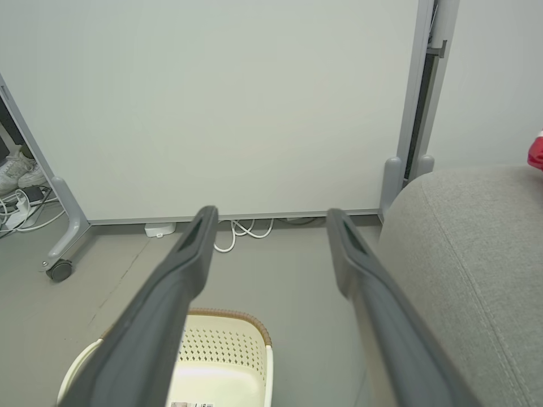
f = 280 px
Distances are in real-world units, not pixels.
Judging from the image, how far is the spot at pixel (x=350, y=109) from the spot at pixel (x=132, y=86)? 512 mm
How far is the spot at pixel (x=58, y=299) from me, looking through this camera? 731 mm
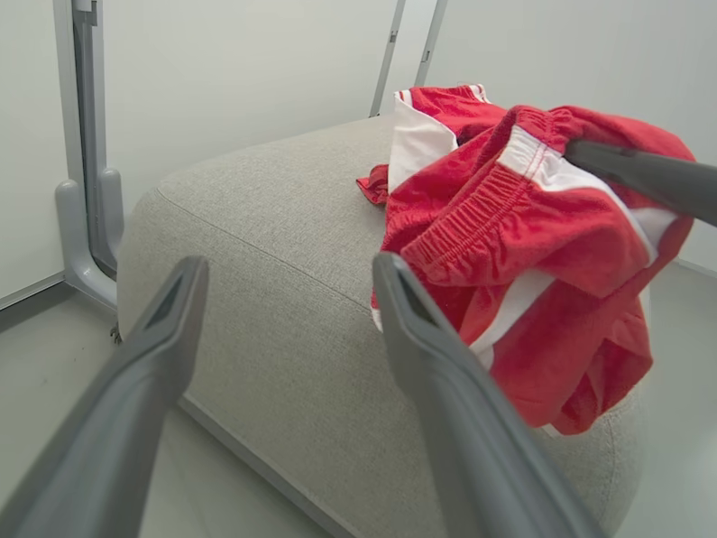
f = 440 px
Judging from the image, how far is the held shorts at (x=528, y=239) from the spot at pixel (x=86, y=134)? 706 mm
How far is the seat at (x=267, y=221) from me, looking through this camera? 433 mm
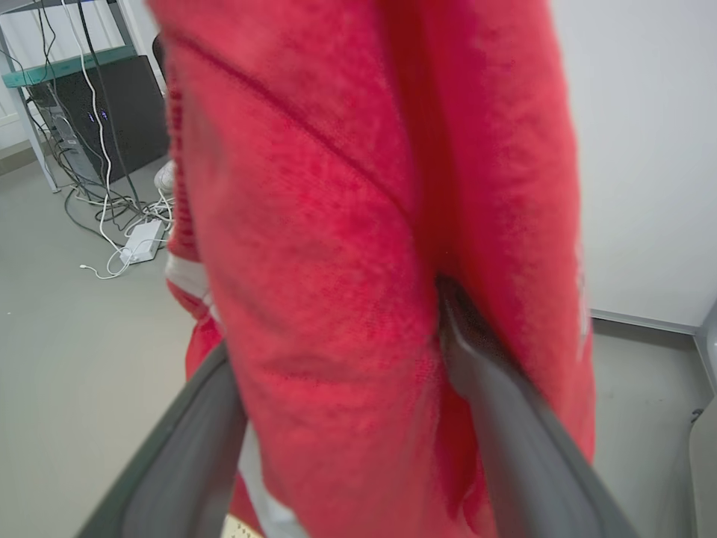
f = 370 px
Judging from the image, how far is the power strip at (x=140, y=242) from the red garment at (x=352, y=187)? 1294 mm
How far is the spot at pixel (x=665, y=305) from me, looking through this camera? 589 mm
